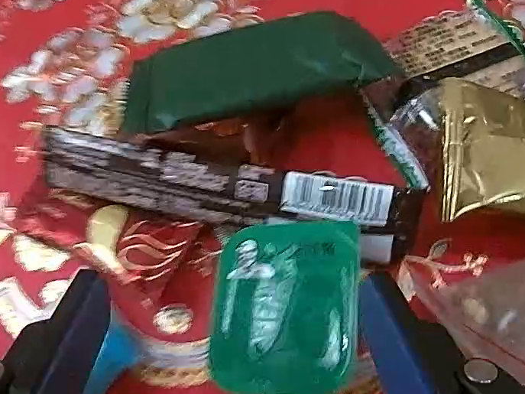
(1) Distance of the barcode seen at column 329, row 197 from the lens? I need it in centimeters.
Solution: 13.9 centimeters.
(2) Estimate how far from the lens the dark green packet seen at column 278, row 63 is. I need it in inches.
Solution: 6.3 inches.
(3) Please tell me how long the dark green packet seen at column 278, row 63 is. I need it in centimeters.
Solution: 9.3 centimeters.
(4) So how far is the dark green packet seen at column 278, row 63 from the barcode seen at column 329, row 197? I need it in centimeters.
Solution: 5.1 centimeters.
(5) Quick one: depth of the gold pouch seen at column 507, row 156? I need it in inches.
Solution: 4.8 inches.
